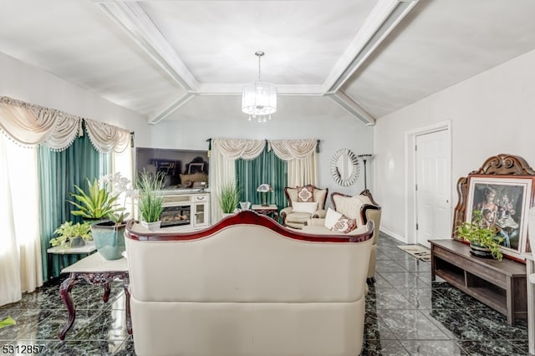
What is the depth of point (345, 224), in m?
3.136
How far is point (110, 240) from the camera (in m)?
2.334
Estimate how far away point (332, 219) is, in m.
3.793
